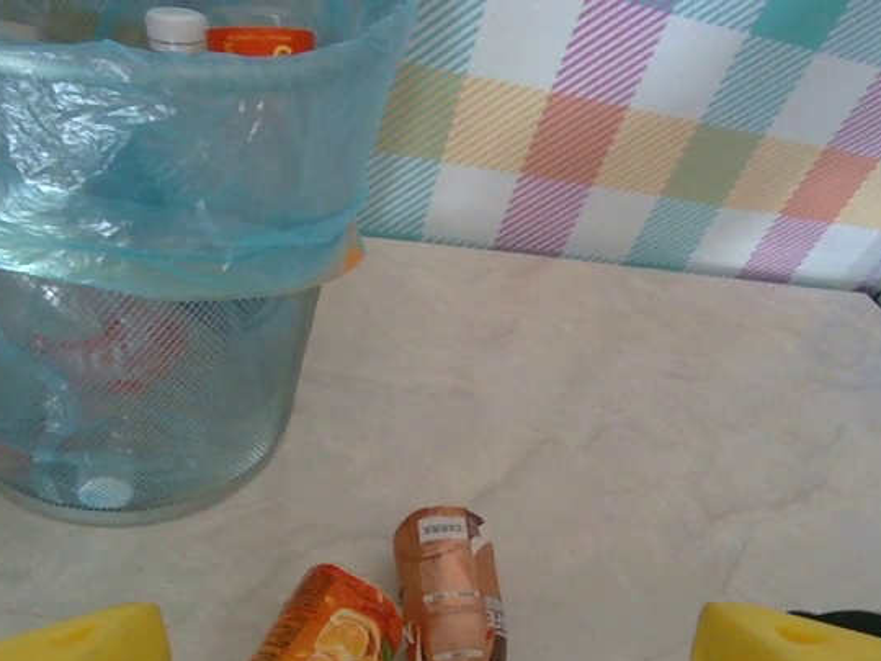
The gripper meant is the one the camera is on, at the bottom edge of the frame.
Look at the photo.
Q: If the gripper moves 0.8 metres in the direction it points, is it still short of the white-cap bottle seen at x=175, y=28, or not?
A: no
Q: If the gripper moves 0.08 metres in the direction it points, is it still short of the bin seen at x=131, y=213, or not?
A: yes
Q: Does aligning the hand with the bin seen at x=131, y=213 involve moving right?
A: no
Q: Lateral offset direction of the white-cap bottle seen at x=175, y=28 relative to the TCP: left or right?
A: left
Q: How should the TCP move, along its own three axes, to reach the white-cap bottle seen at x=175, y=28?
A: 0.138 metres to the left; 0.100 metres up; 0.336 metres forward
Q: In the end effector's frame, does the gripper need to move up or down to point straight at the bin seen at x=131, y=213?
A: up
